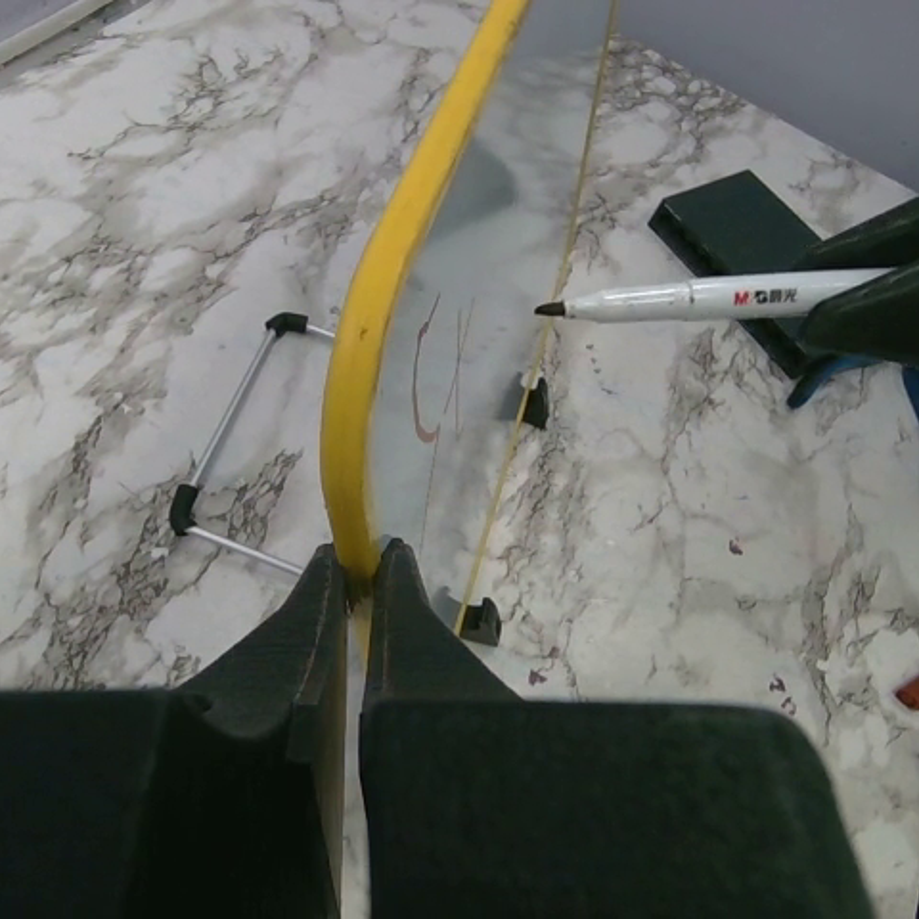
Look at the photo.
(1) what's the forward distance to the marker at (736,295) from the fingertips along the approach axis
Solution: The marker at (736,295) is 62 mm ahead.
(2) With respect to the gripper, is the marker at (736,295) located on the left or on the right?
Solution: Easy: right.
